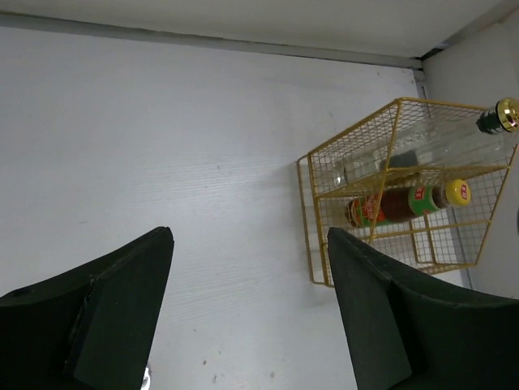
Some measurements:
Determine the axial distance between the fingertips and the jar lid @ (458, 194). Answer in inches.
6.4 inches

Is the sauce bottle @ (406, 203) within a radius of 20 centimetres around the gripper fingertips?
No

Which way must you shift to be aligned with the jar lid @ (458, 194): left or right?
Right

